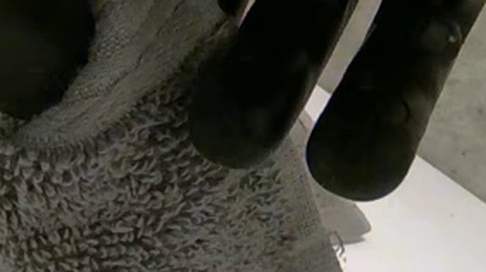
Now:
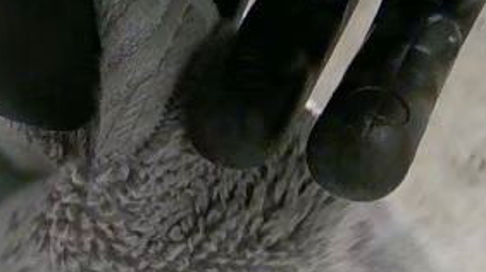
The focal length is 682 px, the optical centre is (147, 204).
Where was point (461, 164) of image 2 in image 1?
out of view
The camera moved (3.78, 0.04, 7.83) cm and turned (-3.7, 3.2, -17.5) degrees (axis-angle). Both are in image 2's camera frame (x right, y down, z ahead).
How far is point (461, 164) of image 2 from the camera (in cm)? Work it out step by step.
Match in image 1: out of view, so can't triangulate
Estimated depth ≈ 52.5 cm
